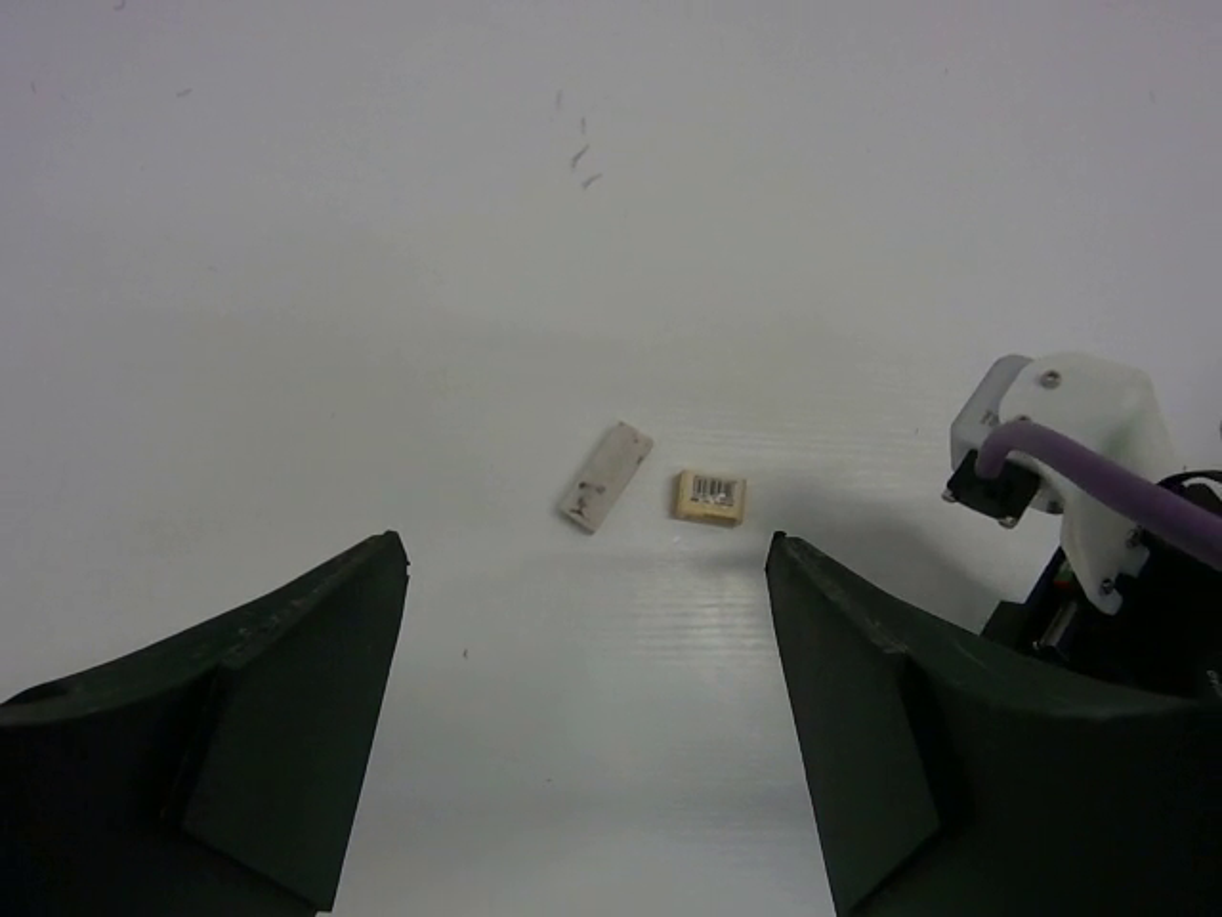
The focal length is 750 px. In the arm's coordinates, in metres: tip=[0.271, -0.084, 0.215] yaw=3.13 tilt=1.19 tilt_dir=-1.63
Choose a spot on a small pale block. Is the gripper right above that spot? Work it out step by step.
Small pale block: at (625, 447)
Spot straight below the gripper: (556, 642)
Gap right in the picture: about 0.032 m
Gap up in the picture: about 0.090 m
Picture right, in the arm's axes = (cos(yaw), sin(yaw)) = (cos(3.13), sin(3.13)) = (-1.000, 0.012)
Picture up, in the arm's axes = (-sin(yaw), cos(yaw)) = (-0.012, -1.000)
Move = gap right * picture right + gap up * picture up = 0.032 * (-1.000, 0.012) + 0.090 * (-0.012, -1.000) = (-0.033, -0.090) m
Goal = tip + move = (0.271, -0.084) + (-0.033, -0.090) = (0.238, -0.174) m
Length of the move = sqrt((-0.033)^2 + (-0.090)^2) = 0.096 m
Lined up (within 0.02 m)? 0.096 >= 0.02, so no
